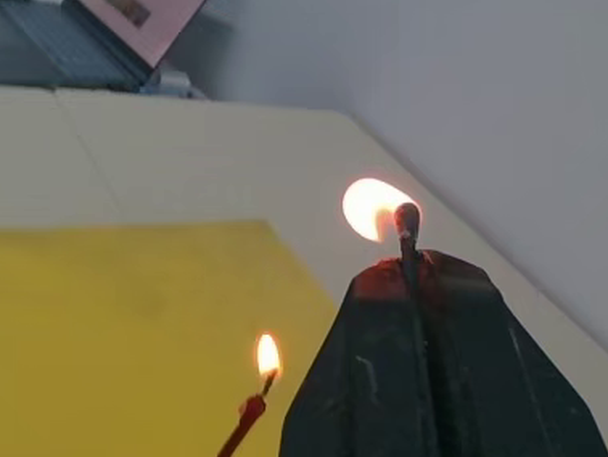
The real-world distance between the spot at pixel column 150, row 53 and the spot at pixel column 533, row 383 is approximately 105.9 centimetres.
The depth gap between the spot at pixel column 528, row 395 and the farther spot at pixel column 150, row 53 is 97.9 centimetres.
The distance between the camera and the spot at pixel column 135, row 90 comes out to 99.2 centimetres.
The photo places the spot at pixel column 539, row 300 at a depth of 62.4 centimetres.
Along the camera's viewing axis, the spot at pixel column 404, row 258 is 9.3 centimetres out.
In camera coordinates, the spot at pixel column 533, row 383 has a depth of 6.6 centimetres.
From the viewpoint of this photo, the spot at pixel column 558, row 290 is 66.6 centimetres away.
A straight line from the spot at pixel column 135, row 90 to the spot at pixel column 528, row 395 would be 99.6 centimetres long.
